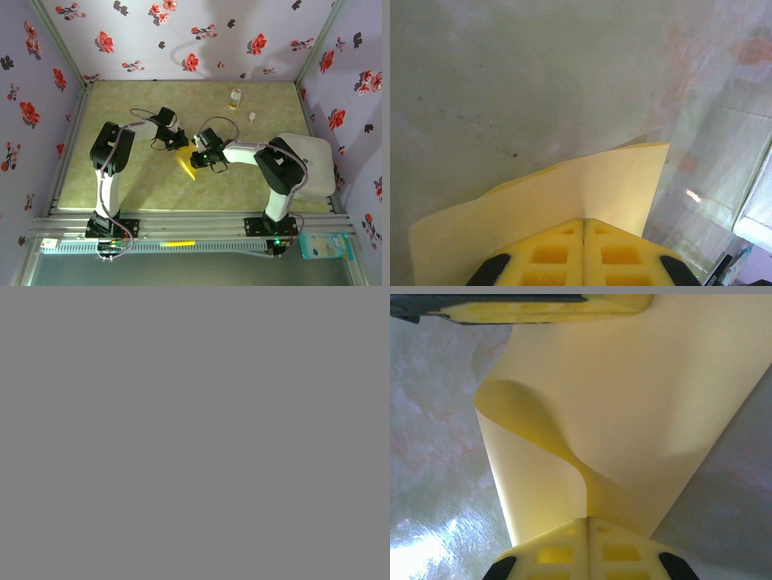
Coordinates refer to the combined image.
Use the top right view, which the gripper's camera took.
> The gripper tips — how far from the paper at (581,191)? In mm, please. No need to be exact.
17 mm.
